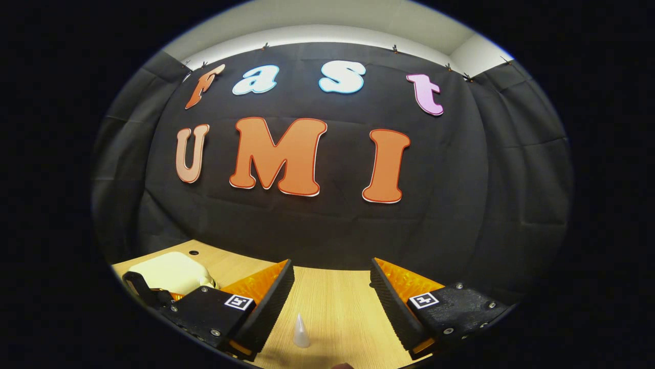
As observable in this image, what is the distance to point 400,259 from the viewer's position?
0.646 meters

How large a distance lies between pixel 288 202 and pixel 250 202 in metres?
0.163

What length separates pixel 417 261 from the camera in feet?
2.113

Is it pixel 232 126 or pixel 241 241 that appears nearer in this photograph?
pixel 232 126

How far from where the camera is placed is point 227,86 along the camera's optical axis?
551 millimetres

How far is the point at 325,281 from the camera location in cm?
57.1

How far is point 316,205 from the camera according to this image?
1.980 feet

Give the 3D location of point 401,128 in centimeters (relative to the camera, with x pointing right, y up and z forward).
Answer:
(28.8, 27.1, 56.5)

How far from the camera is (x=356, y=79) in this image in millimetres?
536

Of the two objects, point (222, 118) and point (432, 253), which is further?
point (432, 253)

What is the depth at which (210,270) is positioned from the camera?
1.528ft

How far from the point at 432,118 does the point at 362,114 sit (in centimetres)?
32.7

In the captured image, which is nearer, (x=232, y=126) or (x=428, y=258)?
(x=232, y=126)

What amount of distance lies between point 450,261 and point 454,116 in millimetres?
865

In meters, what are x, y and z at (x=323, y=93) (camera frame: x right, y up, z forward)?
(-0.022, 0.431, 0.549)

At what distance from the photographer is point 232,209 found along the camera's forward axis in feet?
1.995

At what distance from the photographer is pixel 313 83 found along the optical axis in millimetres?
547

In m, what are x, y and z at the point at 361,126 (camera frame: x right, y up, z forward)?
(0.119, 0.264, 0.564)

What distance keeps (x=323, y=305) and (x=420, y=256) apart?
51.7cm

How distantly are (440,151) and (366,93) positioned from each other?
418 millimetres

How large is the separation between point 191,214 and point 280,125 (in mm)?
676
